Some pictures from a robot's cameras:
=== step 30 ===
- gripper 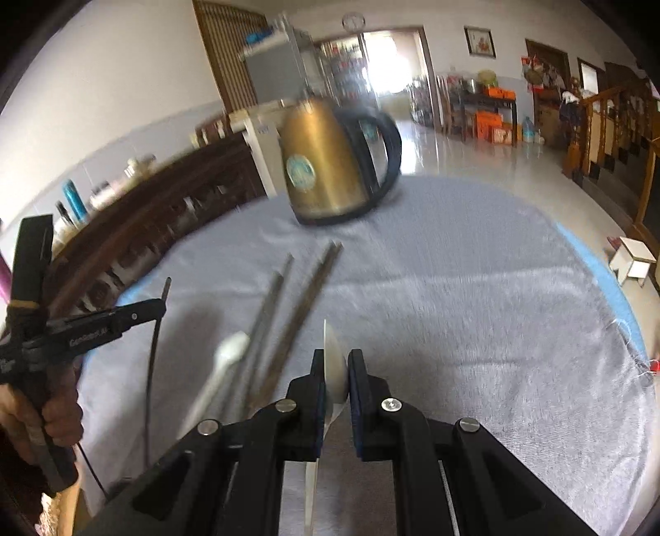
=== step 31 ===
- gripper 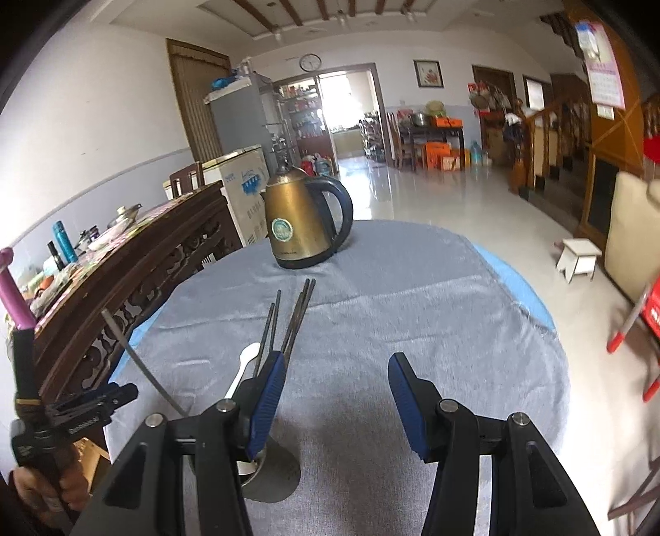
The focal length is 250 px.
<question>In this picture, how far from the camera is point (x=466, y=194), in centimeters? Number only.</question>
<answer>249.0</answer>
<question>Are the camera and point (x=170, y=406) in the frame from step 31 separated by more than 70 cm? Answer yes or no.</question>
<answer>no</answer>
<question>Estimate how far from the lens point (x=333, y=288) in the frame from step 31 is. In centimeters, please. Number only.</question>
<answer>48.7</answer>
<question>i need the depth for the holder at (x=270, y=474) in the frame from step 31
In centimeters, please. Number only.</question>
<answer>16.7</answer>
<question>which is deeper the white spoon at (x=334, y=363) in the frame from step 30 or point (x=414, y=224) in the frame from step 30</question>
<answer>point (x=414, y=224) in the frame from step 30</answer>
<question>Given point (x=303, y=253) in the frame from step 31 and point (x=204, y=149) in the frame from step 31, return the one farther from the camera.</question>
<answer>point (x=204, y=149) in the frame from step 31</answer>
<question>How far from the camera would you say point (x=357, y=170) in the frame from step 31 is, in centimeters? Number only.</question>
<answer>412.9</answer>
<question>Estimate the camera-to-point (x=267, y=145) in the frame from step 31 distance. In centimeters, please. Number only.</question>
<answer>248.6</answer>
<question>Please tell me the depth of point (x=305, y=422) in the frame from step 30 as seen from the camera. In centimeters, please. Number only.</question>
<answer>7.3</answer>
